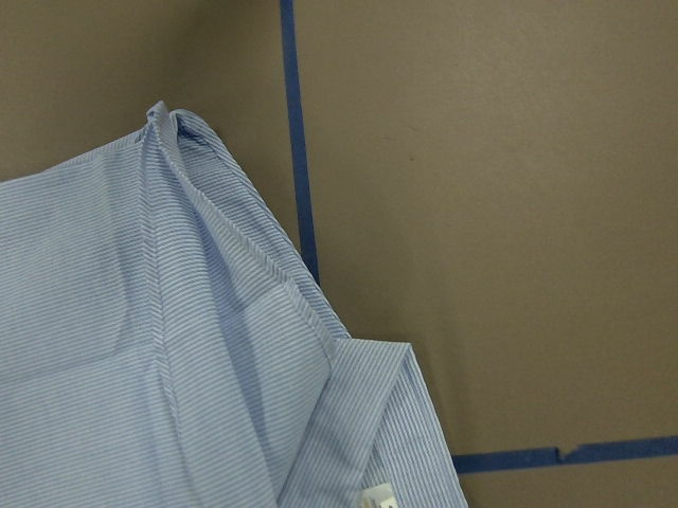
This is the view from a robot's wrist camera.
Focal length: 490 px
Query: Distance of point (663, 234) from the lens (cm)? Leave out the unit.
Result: 28.7
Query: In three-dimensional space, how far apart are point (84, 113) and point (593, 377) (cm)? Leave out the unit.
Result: 37.8
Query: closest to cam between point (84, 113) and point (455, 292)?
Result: point (455, 292)
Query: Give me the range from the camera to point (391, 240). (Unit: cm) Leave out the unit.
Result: 30.6
